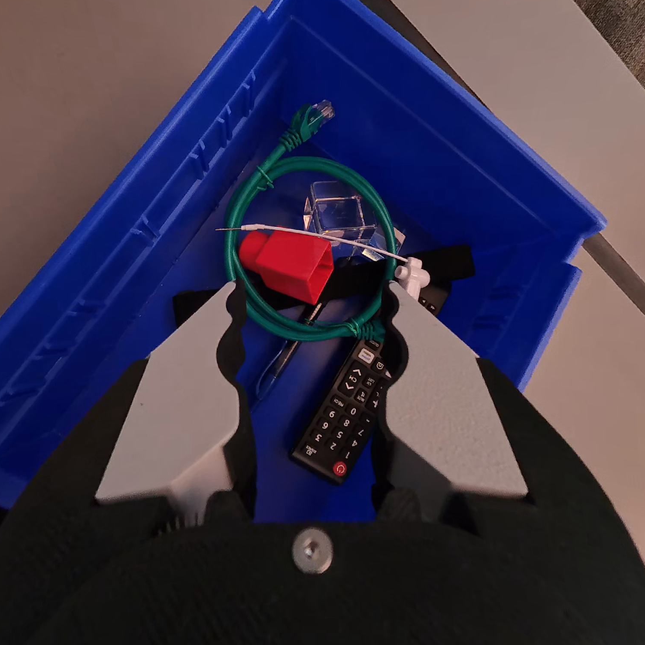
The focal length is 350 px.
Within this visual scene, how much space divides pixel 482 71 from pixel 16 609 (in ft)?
1.318

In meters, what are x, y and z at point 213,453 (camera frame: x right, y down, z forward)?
(-0.021, 0.025, 0.068)

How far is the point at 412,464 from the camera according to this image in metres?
0.069

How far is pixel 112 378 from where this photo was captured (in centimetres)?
22.2

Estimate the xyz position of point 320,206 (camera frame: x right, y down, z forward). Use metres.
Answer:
(-0.001, -0.075, 0.217)

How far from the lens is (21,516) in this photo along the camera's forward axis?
0.194ft

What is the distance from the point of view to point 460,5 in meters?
0.291

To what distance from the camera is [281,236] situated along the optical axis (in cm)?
21.0

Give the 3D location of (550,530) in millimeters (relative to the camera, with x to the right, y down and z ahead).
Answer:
(37, 33, 58)

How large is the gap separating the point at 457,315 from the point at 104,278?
21.8 centimetres

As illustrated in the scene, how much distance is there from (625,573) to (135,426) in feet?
0.290

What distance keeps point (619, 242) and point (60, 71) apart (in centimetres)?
47.5

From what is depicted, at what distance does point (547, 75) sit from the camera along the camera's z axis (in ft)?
1.023

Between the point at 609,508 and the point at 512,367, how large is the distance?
0.447 feet

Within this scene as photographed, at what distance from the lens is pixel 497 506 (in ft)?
0.201

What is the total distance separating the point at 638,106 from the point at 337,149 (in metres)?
0.325

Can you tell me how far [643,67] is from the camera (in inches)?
51.43

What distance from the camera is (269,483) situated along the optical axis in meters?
0.245
